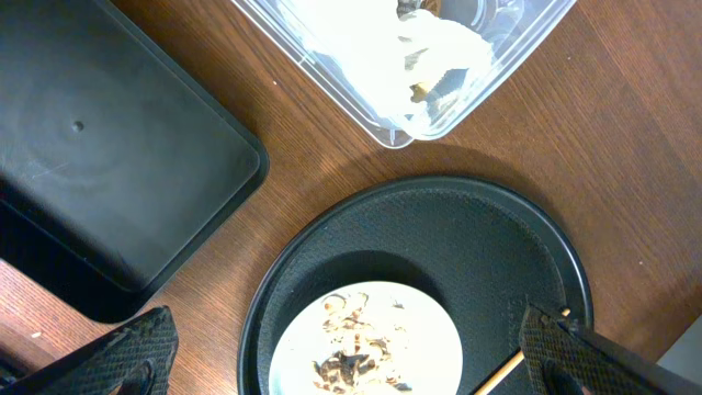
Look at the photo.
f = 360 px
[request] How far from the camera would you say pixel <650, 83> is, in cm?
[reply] ~37.1 centimetres.
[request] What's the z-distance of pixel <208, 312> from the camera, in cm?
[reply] ~32.1 centimetres.
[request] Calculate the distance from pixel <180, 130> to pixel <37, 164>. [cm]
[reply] ~11.2 centimetres.
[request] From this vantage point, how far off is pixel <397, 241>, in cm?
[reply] ~34.1 centimetres.
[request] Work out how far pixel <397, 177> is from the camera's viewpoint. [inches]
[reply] ~13.2 inches.
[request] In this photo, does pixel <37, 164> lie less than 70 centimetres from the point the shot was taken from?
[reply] Yes.
